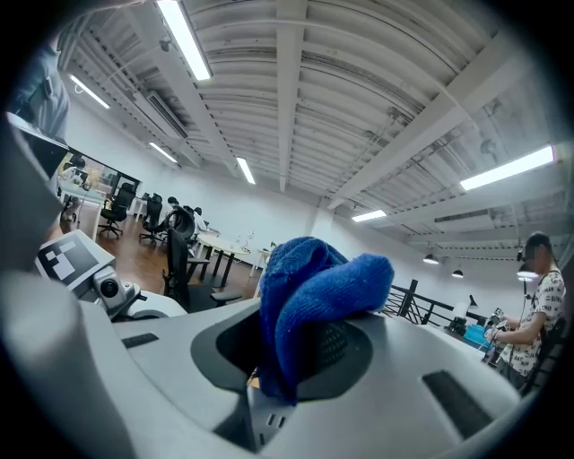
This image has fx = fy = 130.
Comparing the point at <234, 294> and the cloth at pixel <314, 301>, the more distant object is the point at <234, 294>.
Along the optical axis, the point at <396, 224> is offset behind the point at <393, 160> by 7 ft.
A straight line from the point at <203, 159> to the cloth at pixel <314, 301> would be 18 ft long.
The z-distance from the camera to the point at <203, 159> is 14 ft.
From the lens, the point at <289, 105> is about 4 ft away.
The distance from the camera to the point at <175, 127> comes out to 7 ft.
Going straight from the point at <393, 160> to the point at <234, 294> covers 8 ft.
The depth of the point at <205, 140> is 10 ft.
